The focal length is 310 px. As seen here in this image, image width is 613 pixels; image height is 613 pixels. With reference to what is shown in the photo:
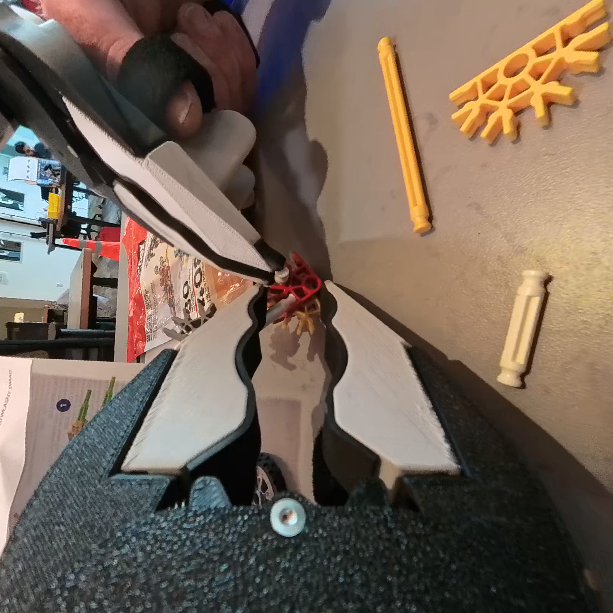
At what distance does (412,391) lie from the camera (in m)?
0.080

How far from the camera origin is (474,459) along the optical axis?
64mm

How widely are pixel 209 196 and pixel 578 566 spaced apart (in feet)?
0.520

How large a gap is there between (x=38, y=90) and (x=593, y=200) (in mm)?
194

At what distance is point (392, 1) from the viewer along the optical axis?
0.462 feet

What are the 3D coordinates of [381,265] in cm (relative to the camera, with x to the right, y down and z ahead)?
(3.1, -1.7, 13.3)

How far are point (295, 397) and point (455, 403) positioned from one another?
0.102 metres

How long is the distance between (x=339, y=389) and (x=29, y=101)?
171 mm

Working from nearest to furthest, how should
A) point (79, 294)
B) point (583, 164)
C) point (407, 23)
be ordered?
point (583, 164), point (407, 23), point (79, 294)

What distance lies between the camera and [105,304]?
4.158 metres

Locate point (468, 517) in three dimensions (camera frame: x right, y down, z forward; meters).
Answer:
(0.028, 0.037, 0.055)

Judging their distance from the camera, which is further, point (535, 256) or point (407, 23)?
point (407, 23)

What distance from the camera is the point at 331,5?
0.561 ft

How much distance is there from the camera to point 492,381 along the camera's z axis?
9.8 centimetres

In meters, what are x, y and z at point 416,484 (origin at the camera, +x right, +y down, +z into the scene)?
(0.021, 0.034, 0.059)

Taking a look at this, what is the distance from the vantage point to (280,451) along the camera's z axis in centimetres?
17.2

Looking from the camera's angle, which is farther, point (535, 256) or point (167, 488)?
point (535, 256)

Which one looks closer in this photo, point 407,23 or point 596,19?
point 596,19

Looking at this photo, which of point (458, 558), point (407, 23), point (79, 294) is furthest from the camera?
point (79, 294)

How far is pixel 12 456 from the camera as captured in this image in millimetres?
95

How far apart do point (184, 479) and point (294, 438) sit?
0.367ft

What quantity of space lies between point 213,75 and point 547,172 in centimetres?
15.0

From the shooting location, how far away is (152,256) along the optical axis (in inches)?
13.99
